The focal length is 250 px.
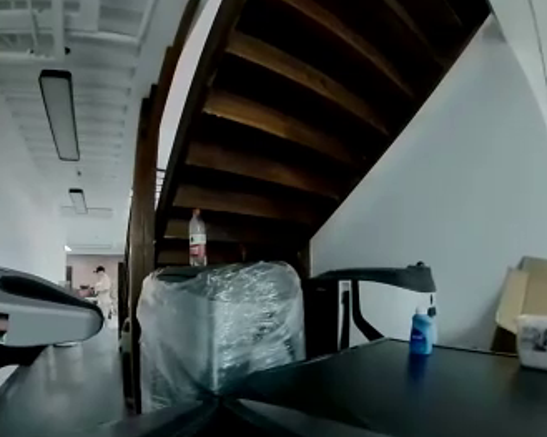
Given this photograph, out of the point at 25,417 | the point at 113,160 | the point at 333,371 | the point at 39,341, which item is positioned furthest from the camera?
the point at 113,160

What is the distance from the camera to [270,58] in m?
1.110

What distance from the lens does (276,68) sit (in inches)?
44.31

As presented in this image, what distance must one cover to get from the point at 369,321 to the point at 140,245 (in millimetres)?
1424

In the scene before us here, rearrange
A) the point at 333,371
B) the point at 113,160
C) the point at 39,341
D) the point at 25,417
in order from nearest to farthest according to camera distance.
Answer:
1. the point at 39,341
2. the point at 333,371
3. the point at 25,417
4. the point at 113,160

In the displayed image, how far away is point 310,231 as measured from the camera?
218.7cm

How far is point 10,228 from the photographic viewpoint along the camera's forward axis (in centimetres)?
183.4

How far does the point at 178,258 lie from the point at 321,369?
1473 mm

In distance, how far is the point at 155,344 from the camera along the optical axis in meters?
0.780

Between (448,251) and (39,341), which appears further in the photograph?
(448,251)

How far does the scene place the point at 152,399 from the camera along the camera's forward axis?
0.734 m

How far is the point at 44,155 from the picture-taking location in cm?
238.5

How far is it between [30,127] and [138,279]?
86.25 inches

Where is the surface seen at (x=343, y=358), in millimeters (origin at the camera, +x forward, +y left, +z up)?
(525, -173, -311)

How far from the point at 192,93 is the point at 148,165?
75.3 cm

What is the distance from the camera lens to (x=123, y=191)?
12.706 feet

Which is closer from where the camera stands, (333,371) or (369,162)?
(333,371)

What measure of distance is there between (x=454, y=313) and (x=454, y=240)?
1.337 ft

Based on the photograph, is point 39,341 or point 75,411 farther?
point 75,411

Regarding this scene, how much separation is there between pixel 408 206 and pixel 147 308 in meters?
1.611

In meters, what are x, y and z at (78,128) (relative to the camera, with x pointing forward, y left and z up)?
(2.166, 1.961, 1.055)

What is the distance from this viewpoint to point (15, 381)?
1.284 metres

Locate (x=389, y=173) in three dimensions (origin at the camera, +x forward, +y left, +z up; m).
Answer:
(1.727, -0.790, 0.319)
